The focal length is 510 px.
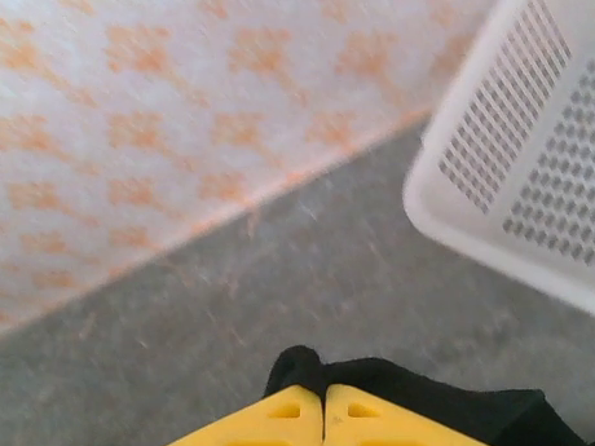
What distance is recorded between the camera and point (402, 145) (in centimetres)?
50.2

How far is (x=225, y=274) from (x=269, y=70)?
236mm

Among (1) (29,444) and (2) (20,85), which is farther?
(1) (29,444)

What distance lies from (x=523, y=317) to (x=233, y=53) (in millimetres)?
315

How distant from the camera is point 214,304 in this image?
562 mm

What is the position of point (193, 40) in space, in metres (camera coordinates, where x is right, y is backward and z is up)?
(-0.081, -0.400, 0.143)

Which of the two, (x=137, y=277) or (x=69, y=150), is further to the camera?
(x=137, y=277)

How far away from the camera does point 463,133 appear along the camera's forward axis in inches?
14.74

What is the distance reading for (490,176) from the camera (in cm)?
40.5

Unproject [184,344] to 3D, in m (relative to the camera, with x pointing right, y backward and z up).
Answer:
(-0.124, -0.564, -0.134)

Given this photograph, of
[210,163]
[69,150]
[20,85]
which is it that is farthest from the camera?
[210,163]

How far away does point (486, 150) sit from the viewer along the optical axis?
394mm

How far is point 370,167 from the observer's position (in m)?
0.51

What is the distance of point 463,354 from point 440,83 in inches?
10.03

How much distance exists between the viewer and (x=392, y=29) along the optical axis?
1.377 ft

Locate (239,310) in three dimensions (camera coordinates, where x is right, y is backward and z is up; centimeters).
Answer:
(-6.0, -54.0, -9.3)

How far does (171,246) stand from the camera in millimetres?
629

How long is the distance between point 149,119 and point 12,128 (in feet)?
0.37

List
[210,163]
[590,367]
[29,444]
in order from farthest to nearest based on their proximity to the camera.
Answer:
[29,444]
[210,163]
[590,367]

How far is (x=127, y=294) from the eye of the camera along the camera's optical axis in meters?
0.65

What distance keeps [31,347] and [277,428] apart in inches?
29.38

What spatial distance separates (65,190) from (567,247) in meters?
0.47
